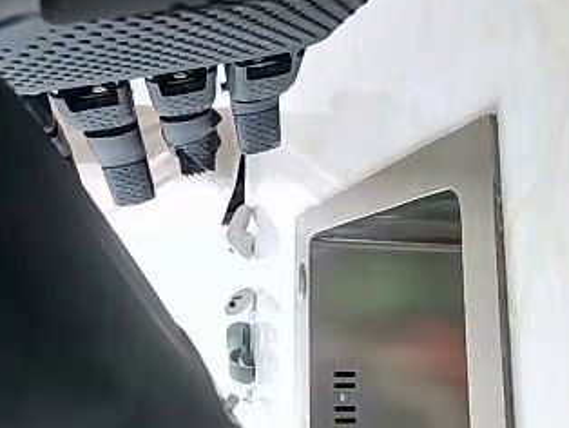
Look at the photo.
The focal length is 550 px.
**Taking 3 cm as the threshold, is pixel 120,398 beyond it from the camera? Write 1 for yes and 0 for no.**
1

**Does the camera see pixel 290,64 from a shorter distance than pixel 182,334? Write 1 for yes and 0 for no.**
0

**Can you tell how far pixel 174,423 is from the camera? (Unit: centimetres) Number only.**
6.8

**Camera-to-pixel 162,37 range? (Unit: centimetres) Number only.**
8.2

**From this vantage point, how far off is pixel 205,58? (Unit: centimetres) Number only.**
9.8

**How far off is pixel 120,398 from pixel 162,37? (Unit: centimetres) Number only.**
5.2

